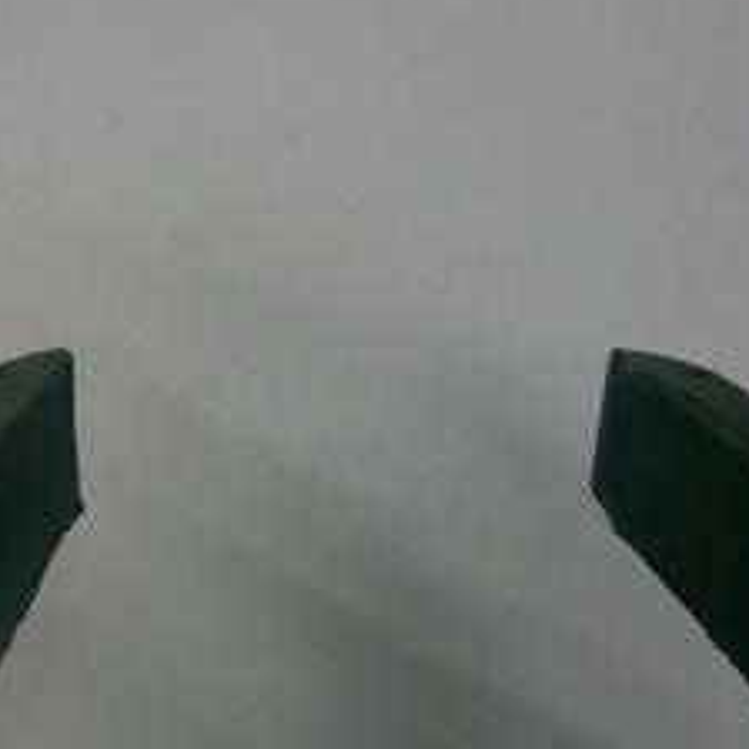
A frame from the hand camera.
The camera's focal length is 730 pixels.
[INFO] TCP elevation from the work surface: 36 millimetres
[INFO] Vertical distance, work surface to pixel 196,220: 0 millimetres
